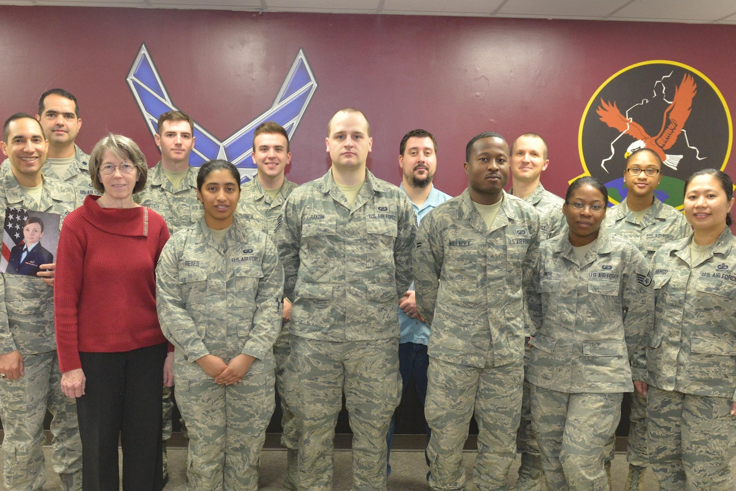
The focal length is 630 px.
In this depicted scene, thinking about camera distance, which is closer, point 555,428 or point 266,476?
point 555,428

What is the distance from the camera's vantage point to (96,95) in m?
4.26

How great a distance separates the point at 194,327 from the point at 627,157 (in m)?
3.44

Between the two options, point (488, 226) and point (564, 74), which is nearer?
point (488, 226)

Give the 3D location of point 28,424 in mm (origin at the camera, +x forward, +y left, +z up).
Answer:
(2721, 1539, -811)

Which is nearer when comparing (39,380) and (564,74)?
(39,380)

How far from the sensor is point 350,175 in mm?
2743

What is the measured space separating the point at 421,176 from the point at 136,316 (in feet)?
5.86

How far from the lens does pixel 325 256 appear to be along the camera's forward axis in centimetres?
270

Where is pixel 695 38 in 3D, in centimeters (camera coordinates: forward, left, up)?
(459, -226, 142)

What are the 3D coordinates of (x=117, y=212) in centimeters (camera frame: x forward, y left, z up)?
(251, 101, 13)

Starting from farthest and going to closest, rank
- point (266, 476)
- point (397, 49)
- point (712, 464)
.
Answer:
point (397, 49) → point (266, 476) → point (712, 464)

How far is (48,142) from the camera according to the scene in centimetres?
308

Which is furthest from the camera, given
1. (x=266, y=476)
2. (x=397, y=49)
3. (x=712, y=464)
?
(x=397, y=49)

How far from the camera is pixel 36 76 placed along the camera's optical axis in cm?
422

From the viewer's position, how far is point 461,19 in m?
4.46

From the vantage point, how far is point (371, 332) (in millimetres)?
2644

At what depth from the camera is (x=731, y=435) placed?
8.43 feet

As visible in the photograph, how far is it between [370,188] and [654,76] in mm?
2844

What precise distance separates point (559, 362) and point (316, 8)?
287cm

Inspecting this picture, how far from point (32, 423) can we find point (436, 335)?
1874 mm

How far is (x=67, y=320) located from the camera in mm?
2411

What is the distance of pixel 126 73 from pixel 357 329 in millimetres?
2744
